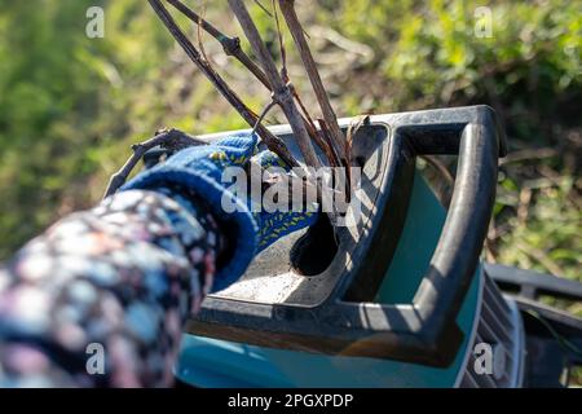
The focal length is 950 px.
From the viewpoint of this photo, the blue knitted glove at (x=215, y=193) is 81.4 cm away.
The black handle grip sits 84.1 cm from the camera.
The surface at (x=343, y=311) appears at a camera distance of 86.0 cm.
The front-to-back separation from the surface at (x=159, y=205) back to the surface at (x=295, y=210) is 18.1 cm.
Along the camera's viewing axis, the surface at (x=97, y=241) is 72.1 cm out.
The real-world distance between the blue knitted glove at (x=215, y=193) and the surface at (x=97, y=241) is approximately 12.9 cm.
